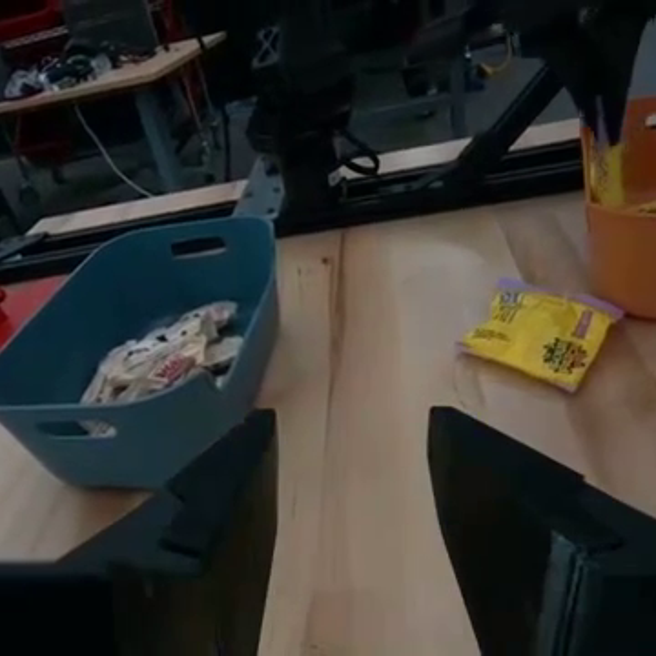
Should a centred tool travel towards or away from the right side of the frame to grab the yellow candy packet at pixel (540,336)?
towards

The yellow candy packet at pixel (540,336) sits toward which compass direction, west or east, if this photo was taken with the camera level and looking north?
east

